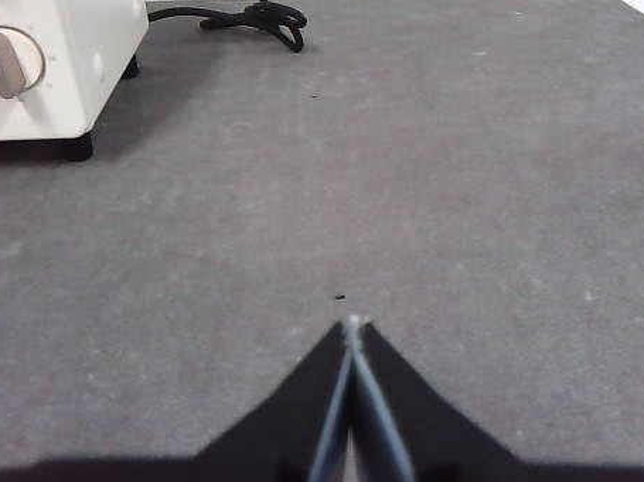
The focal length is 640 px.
point (62, 277)-point (70, 154) closer to camera ... Point (62, 277)
distance camera to the oven at pixel (65, 3) ... 370 millimeters
point (288, 170) depth value ... 423 millimeters
point (204, 438) depth value ... 257 millimeters
distance from point (70, 154) to the oven at pixel (65, 3) ... 101 millimeters
point (387, 363) depth estimate ... 109 millimeters
point (463, 197) depth from viewpoint ... 393 millimeters
